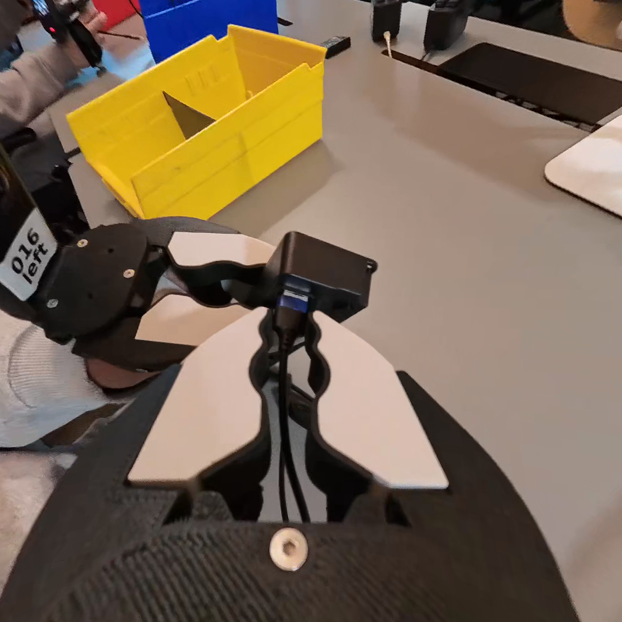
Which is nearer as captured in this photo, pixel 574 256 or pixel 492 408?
pixel 492 408

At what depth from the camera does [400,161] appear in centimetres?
43.6

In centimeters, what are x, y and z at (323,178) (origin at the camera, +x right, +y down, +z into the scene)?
(1.4, -17.7, 43.9)

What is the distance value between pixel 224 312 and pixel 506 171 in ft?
1.316

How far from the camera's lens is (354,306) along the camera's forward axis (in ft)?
0.474

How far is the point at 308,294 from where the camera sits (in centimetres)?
13.8

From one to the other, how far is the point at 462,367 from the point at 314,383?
21.1 centimetres

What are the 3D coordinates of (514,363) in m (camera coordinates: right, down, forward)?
(0.169, 0.045, 0.271)

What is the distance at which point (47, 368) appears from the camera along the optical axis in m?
0.211

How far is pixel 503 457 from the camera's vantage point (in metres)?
0.233

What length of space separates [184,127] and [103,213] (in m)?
0.180

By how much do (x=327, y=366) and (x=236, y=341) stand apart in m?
0.033

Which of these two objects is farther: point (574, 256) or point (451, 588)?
point (574, 256)

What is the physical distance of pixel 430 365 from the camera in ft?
0.912

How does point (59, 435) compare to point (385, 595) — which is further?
point (59, 435)

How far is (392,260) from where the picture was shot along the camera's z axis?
1.139ft

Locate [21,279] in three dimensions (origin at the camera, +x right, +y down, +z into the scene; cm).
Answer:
(-14.2, -1.5, 14.5)

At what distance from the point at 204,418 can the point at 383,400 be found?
1.87 inches

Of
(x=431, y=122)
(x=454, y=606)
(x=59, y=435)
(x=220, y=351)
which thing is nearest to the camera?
(x=454, y=606)

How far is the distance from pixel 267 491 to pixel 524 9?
2.751 metres

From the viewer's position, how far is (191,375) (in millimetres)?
89

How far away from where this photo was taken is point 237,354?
0.099 meters

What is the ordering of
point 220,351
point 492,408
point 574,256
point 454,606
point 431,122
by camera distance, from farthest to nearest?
point 431,122 > point 574,256 > point 492,408 > point 220,351 > point 454,606
